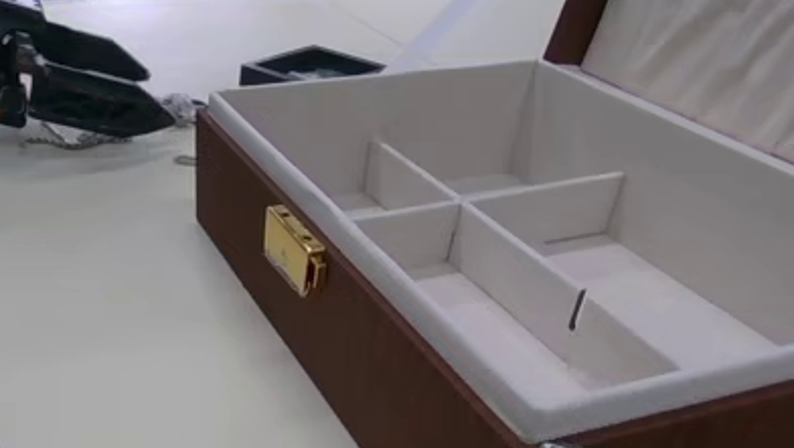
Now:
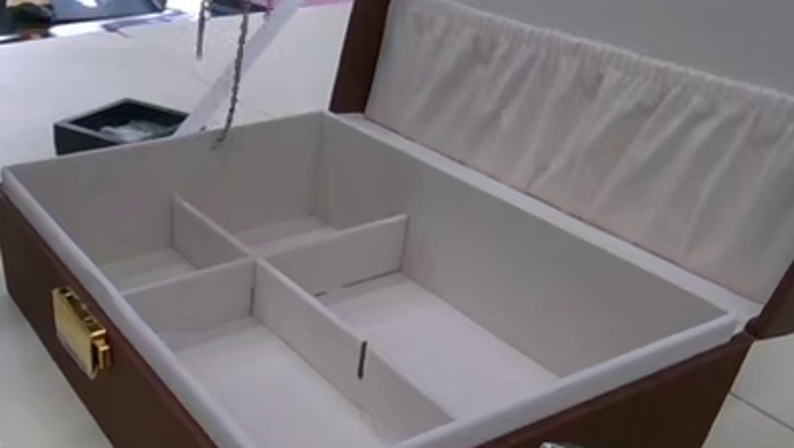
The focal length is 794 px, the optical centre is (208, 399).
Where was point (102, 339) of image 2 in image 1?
[319, 256]
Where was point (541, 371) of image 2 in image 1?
[762, 340]
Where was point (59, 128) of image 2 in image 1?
[247, 70]
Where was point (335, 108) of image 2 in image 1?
[550, 57]
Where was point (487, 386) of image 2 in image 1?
[706, 353]
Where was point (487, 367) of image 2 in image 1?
[706, 335]
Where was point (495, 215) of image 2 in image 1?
[734, 173]
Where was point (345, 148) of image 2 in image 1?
[557, 100]
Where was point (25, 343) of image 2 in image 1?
[215, 268]
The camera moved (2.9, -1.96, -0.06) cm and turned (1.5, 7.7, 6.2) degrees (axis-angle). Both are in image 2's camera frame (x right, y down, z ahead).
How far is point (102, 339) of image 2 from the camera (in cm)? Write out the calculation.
Match in image 1: (319, 256)
Lens distortion: small
Without the rotation = (319, 256) rotated by (-1.5, -7.7, -6.2) degrees = (197, 273)
Shift in x = 197 - 102 = 95 px
Pixels from centre = 197 - 208 = -11 px
Depth = (focal length * move right - pixels from centre * move ahead) / shift = (794 * 2.9 - (-11) * (-0.06)) / 95 = (2302.6 - 0.66) / 95 = 2301.94 / 95 = 24.2 cm
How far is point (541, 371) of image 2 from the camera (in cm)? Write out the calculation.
Match in image 1: (762, 340)
Lens distortion: too large to triangulate
Depth by eye ≈ 29.5 cm
